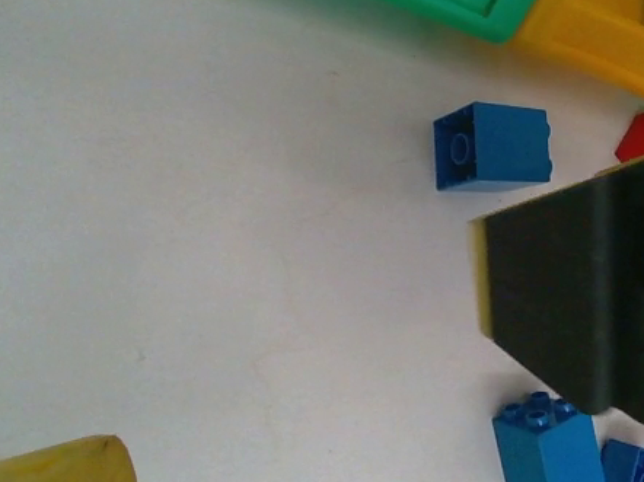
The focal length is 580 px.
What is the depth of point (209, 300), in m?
0.21
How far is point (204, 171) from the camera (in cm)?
20.8
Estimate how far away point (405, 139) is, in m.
0.25
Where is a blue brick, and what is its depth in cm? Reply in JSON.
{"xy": [548, 449], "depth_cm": 23.9}
